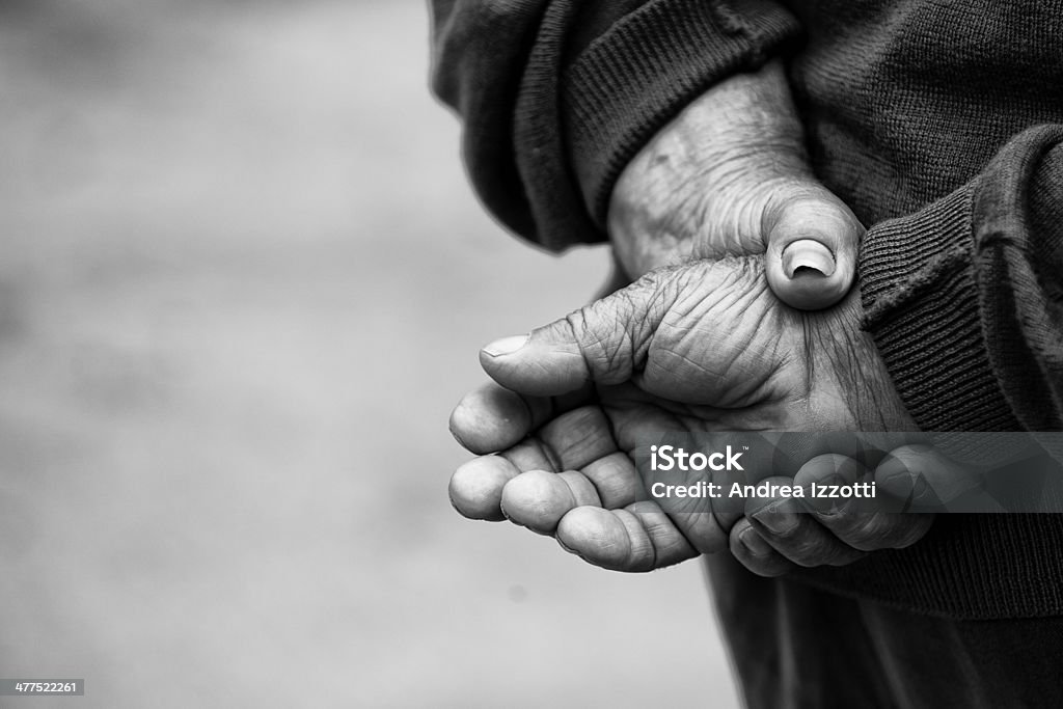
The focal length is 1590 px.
Query: What's the camera's distance to the ribbed cuff seen at 932,317?
[A] 1455 mm
[B] 948 mm
[C] 617 mm
Result: C
